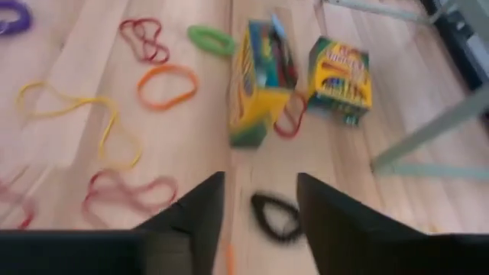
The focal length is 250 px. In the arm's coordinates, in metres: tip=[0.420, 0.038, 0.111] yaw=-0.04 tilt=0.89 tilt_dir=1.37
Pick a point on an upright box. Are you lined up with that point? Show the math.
Upright box: pixel (259, 85)
Spot straight below the gripper: (226, 229)
Offset right in the image ≈ 0.007 m
Offset up in the image ≈ 0.080 m
Image right, in the arm's axes = (cos(yaw), sin(yaw)) = (cos(-0.04), sin(-0.04)) = (0.999, -0.040)
Image up, in the arm's axes = (-sin(yaw), cos(yaw)) = (0.040, 0.999)
Move = offset right × image right + offset up × image up = 0.007 × (0.999, -0.040) + 0.080 × (0.040, 0.999) = (0.010, 0.080) m
Target = tip + move = (0.420, 0.038) + (0.010, 0.080) = (0.430, 0.118) m
Distance to move = √(0.010² + 0.080²) = 0.081 m
Lined up (within 0.02 m)? 0.081 ≥ 0.02, so no
